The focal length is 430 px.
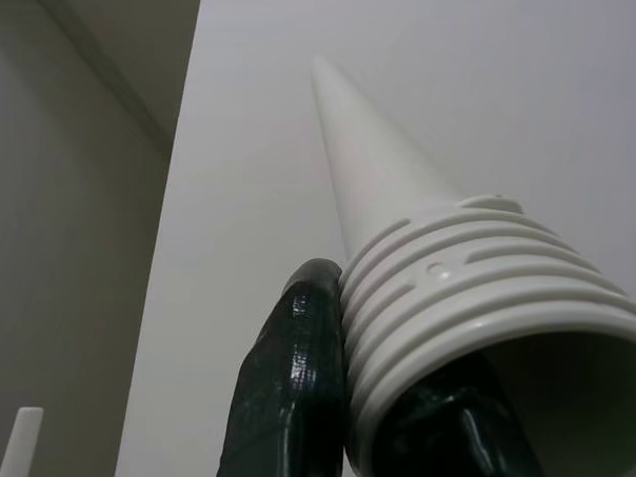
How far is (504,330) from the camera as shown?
0.054 m

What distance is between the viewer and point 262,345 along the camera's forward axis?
6.3cm

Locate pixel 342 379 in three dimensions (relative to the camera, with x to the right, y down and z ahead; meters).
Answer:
(0.003, 0.019, 0.057)

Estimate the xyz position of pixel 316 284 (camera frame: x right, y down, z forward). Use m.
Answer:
(0.000, 0.008, 0.069)

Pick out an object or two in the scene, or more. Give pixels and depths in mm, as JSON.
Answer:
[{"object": "loose white leg", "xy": [437, 256], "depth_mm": 64}]

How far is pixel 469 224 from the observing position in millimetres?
65

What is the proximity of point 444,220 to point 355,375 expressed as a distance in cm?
2.7

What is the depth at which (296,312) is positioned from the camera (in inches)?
2.52

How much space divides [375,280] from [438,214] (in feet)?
0.049

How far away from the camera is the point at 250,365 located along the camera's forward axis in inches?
2.44

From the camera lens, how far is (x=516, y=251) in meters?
0.061

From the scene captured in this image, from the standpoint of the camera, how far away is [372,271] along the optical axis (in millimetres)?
70

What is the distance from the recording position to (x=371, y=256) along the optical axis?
0.236ft

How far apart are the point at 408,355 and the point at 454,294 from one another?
10mm
